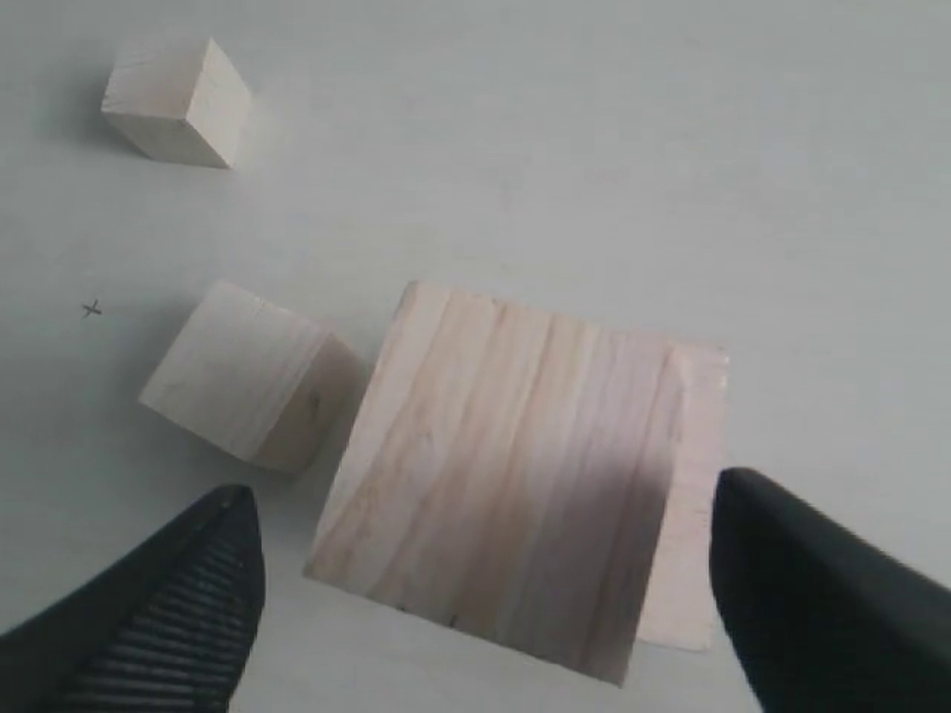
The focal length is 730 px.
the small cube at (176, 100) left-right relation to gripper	left
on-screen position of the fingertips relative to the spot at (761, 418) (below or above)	below
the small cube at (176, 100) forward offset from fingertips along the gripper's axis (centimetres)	20.5
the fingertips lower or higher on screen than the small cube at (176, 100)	lower
